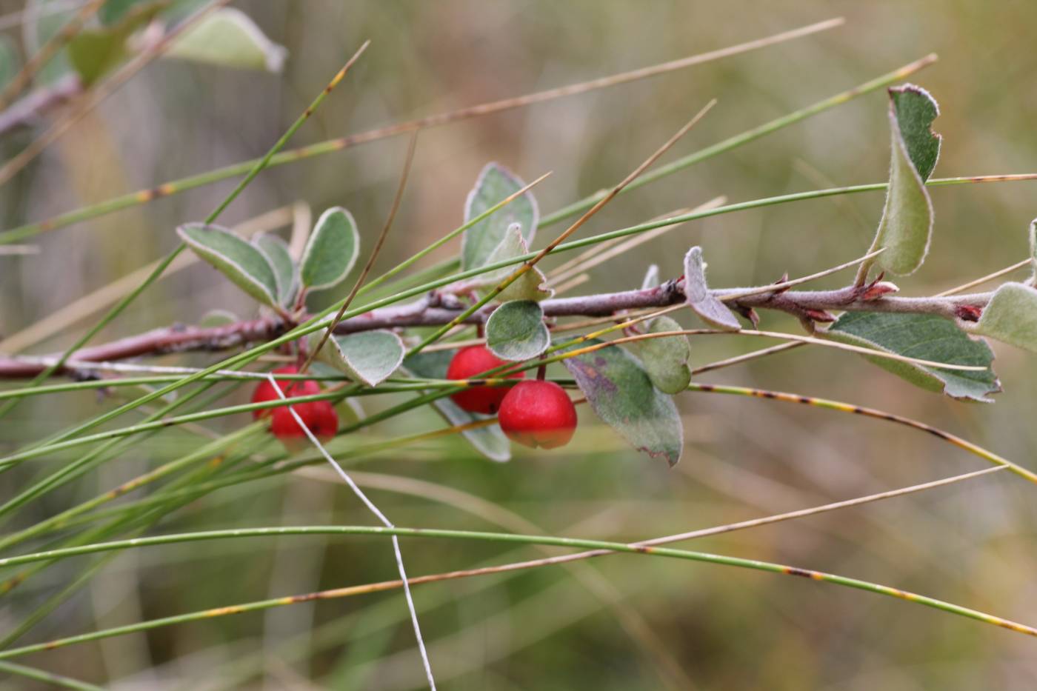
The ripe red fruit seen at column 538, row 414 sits 0.139 m from the camera.
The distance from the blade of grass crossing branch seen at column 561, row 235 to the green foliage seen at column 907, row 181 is 0.038 m.
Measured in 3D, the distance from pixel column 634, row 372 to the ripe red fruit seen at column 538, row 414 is 0.015 m.
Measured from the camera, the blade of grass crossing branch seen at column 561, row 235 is 0.147 m away.
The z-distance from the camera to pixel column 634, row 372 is 0.149 m.
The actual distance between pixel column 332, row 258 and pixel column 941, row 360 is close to 0.072 m.
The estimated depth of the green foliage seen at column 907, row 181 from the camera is 0.128 m.
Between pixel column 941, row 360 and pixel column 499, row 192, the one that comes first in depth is pixel column 941, row 360.
